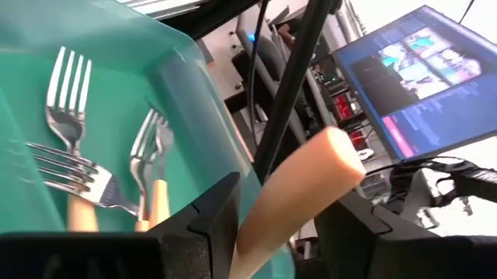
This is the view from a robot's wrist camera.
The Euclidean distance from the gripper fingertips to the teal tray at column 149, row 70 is 20.8 centimeters.
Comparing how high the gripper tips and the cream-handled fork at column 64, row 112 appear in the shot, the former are lower.
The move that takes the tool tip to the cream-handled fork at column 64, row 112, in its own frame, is 13.4 centimeters left, 1.5 centimeters up and 6.5 centimeters forward.
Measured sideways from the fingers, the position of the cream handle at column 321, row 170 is 0.7 centimeters right.
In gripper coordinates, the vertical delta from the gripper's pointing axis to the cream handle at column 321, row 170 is 2.7 centimeters up.
